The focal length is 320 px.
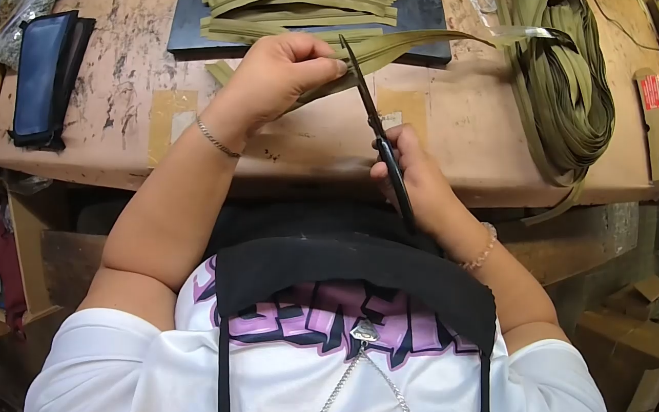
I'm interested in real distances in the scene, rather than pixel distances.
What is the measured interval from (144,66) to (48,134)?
194 mm

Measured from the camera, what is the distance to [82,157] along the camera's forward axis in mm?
371

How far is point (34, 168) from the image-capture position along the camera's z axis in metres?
0.37

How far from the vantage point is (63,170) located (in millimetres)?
401

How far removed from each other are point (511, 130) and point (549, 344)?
329mm

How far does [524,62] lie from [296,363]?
503 millimetres

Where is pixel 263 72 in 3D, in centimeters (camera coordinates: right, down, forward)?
(-5.4, -10.9, 23.9)

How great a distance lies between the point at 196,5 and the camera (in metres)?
0.35

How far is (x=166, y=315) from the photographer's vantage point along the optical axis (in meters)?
0.24

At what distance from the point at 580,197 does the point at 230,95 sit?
61.0 cm

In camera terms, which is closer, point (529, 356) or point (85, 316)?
point (85, 316)

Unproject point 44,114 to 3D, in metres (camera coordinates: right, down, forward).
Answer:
(-0.448, -0.125, 0.328)

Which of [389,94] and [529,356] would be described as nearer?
[529,356]

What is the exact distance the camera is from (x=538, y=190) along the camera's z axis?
1.455ft

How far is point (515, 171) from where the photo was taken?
1.414ft

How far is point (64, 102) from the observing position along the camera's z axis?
34.7 cm

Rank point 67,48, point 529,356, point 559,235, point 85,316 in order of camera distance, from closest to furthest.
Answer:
point 85,316, point 529,356, point 67,48, point 559,235

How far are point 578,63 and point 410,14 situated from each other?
27.8 centimetres

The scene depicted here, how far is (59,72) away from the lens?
33.2 centimetres

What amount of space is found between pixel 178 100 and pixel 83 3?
12.74 inches

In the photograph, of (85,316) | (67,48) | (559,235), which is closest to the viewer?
(85,316)

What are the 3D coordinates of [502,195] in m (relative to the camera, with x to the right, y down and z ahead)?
(0.272, -0.009, 0.444)
